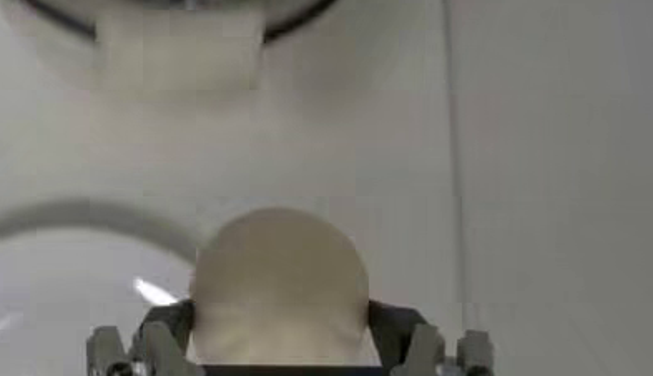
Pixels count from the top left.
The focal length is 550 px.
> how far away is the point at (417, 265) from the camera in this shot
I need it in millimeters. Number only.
503
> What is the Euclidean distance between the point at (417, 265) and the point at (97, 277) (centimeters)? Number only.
27.7
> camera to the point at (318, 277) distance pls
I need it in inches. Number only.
8.9
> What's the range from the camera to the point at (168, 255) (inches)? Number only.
16.7
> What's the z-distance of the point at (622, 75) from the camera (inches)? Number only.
14.6
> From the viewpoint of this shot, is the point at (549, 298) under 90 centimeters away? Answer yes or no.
Yes
